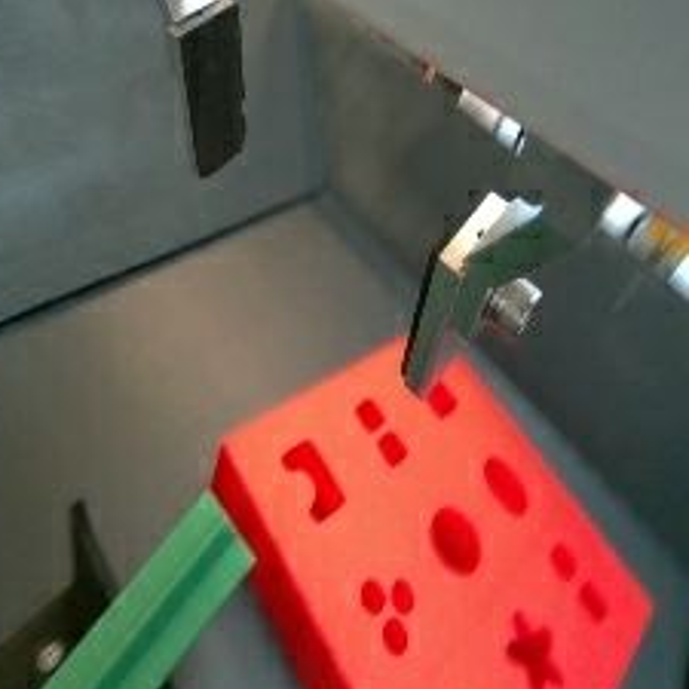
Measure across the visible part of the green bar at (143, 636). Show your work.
Physical size ≈ 3.4 cm
Endpoints: (111, 610), (174, 663)
Apparent size = √((174 - 111)² + (663 - 610)²) = 82 px
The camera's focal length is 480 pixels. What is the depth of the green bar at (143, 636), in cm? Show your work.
Distance = focal length · physical size / apparent size = 480 · 3.4 / 82 = 19.9 cm
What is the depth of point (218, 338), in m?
0.425
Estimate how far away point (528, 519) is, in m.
0.351
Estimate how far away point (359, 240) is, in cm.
57.5
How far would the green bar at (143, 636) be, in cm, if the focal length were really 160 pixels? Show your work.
Distance = focal length · physical size / apparent size = 160 · 3.4 / 82 = 6.6 cm
